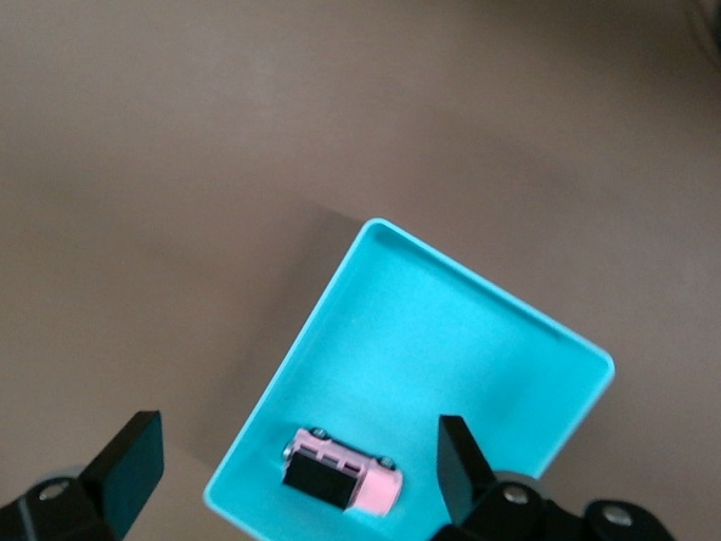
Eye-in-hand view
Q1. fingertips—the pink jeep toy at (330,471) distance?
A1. Approximately 35.2 centimetres.

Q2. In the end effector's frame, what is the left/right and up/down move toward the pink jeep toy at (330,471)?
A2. Right 0.9 centimetres and down 19.6 centimetres.

